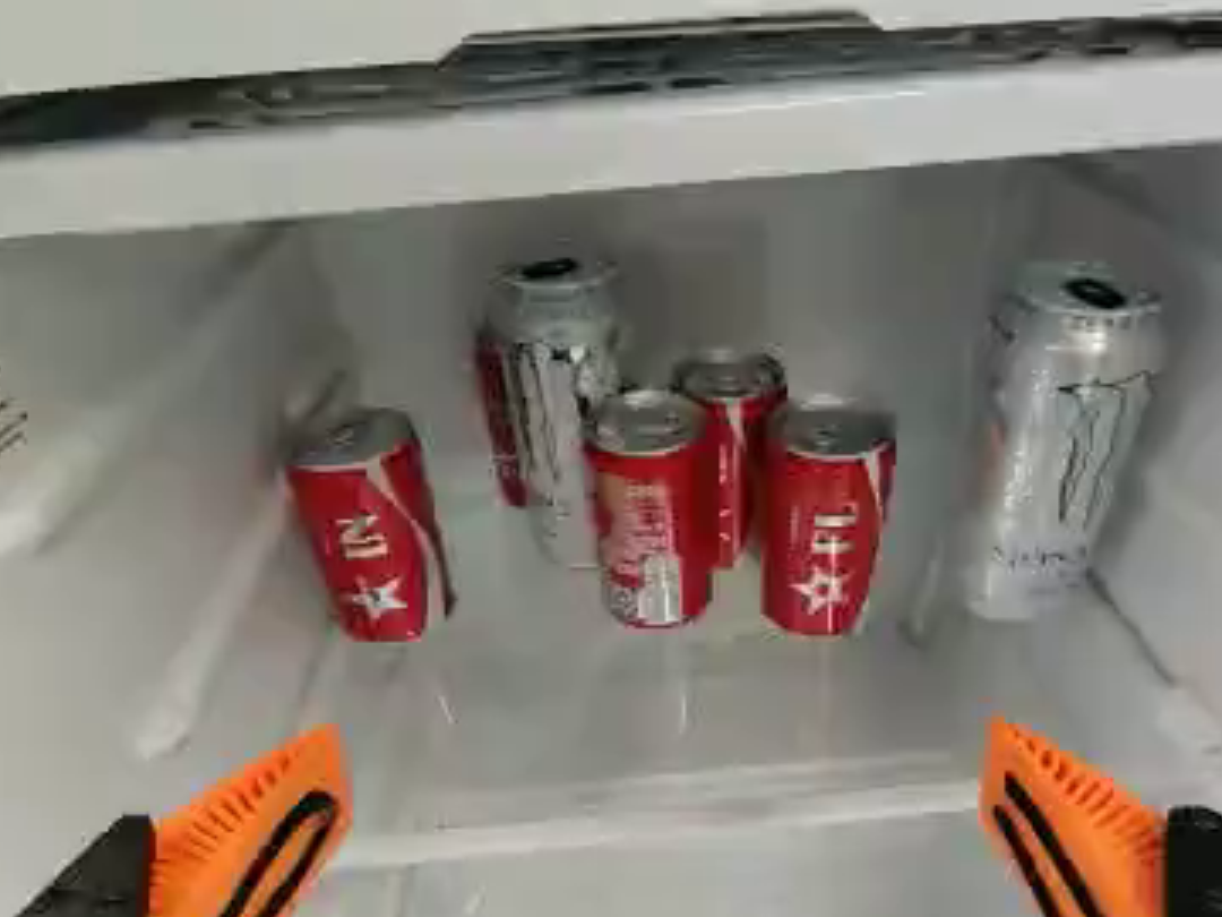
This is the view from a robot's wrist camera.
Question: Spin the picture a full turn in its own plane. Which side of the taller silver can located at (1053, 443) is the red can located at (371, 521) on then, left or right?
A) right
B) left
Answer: B) left

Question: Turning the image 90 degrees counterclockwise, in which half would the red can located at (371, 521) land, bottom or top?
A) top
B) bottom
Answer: B) bottom

